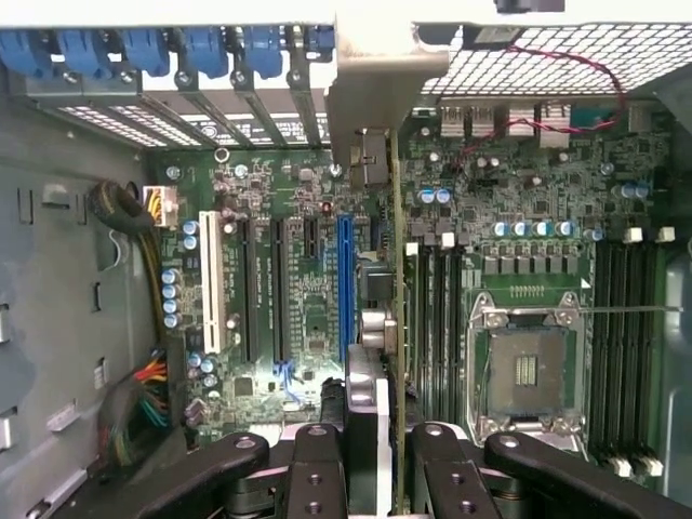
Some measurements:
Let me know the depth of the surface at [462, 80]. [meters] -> 0.20 meters
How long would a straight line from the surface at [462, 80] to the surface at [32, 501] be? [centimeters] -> 26 centimeters
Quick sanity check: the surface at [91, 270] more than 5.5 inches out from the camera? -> yes
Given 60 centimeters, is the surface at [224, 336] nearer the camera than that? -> yes
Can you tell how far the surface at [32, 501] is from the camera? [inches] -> 6 inches
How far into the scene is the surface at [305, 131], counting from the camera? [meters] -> 0.22 meters
